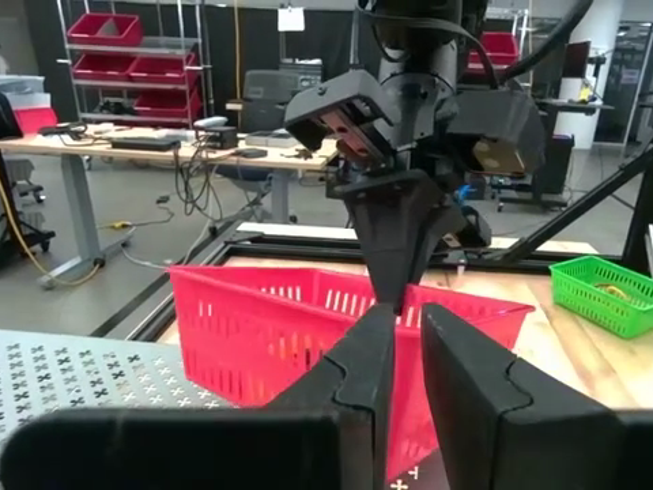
Input: what is distance of the spot at pixel (172, 40) to the camera
Report lengths in m. Round it. Leave out the unit.
Output: 4.3
Input: Now find how far the spot at pixel (510, 203) is from the spot at pixel (38, 105). Report lengths in m. Round it. Leave out the unit.
Output: 3.4
Input: dist the spot at pixel (305, 462) to the spot at pixel (592, 305) (m)? Round it. Leave out the unit.
Output: 0.7
Input: In terms of depth, which comes first from the camera: the spot at pixel (592, 305) or the spot at pixel (38, 105)?
Output: spot at pixel (592, 305)
Input: Is the spot at pixel (305, 462) less than 0.02 m away from where the picture was taken? Reply YES or NO.
Output: NO
Input: Roughly how far is the spot at pixel (495, 40) from the spot at pixel (172, 40) in the actual scene (m)? Round it. Leave out the unit.
Output: 3.0
Input: Work out how far the spot at pixel (510, 203) is from the camera's viewpoint. Report lengths in m. Round it. Leave out the unit.
Output: 3.8
